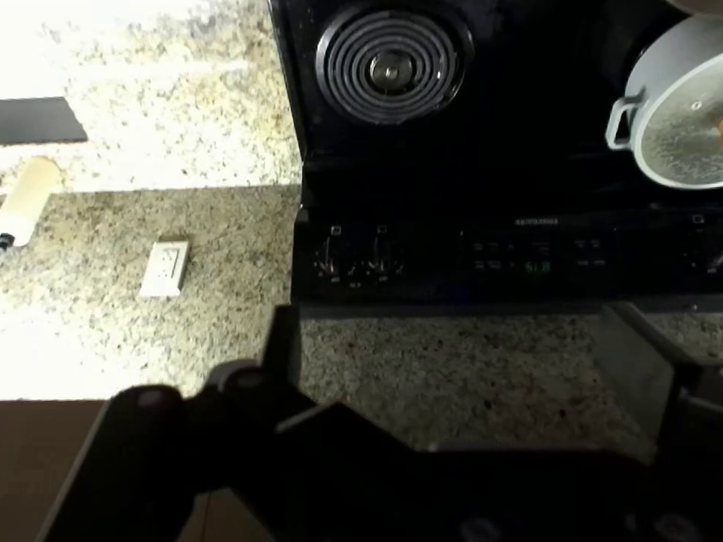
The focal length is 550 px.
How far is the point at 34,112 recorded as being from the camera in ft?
3.54

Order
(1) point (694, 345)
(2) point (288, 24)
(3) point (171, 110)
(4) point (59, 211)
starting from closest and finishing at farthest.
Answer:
(2) point (288, 24)
(1) point (694, 345)
(3) point (171, 110)
(4) point (59, 211)

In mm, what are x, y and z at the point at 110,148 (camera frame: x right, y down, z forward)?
(-479, -233, 1042)

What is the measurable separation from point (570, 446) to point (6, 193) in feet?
3.74

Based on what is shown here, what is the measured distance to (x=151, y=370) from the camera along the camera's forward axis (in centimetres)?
89.7

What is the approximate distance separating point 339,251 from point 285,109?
0.28m

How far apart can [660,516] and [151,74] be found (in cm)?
99.1

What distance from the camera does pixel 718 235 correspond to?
888 millimetres

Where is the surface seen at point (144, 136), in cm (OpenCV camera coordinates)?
(-40.4, -25.0, 101.8)

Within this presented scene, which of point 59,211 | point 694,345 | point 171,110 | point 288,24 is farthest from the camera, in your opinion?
point 59,211

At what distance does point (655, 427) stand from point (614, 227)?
0.85 meters

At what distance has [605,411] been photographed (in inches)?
32.45

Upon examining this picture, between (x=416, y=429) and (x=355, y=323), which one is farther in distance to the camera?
(x=355, y=323)

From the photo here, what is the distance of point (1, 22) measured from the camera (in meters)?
0.94

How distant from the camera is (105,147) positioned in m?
1.04

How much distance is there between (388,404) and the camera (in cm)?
84.3

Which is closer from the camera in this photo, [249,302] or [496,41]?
[496,41]

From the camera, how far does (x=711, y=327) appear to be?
2.945 feet

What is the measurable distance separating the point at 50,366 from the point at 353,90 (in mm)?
675

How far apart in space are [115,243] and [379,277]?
54.0cm

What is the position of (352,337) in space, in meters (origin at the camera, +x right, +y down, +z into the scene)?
(-0.016, 0.110, 0.912)

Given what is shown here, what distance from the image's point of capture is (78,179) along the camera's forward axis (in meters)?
1.10

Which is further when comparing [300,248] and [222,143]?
[222,143]
